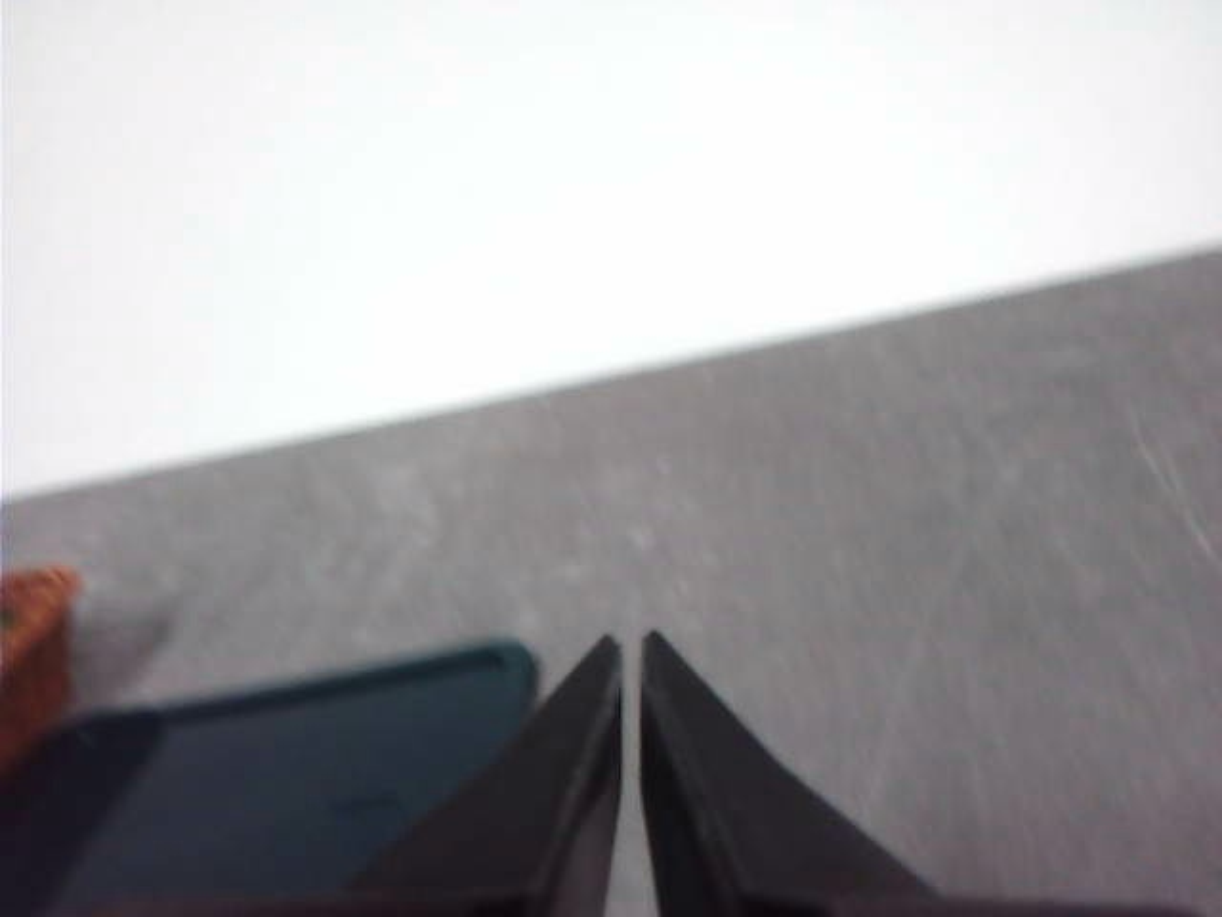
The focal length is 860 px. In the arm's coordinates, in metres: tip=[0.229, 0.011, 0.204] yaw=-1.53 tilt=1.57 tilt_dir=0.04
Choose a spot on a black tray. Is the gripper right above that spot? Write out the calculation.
Black tray: at (289, 784)
Going straight down, the gripper lands: below the image
Gap right in the image ≈ -0.198 m
Gap up in the image ≈ 0.201 m
Image right, in the arm's axes = (cos(yaw), sin(yaw)) = (cos(-1.53), sin(-1.53)) = (0.041, -0.999)
Image up, in the arm's axes = (-sin(yaw), cos(yaw)) = (0.999, 0.041)
Move = gap right × image right + gap up × image up = -0.198 × (0.041, -0.999) + 0.201 × (0.999, 0.041) = (0.193, 0.206) m
Target = tip + move = (0.229, 0.011) + (0.193, 0.206) = (0.422, 0.217) m
Length of the move = √(0.193² + 0.206²) = 0.282 m
Lined up (within 0.02 m)? 0.282 ≥ 0.02, so no
